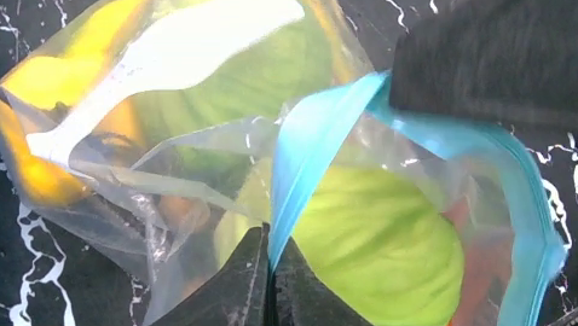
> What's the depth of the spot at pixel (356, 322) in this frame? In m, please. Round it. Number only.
0.08
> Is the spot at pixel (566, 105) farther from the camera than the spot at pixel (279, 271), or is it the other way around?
spot at pixel (279, 271)
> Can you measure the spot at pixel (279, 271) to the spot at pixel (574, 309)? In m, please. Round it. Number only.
0.39
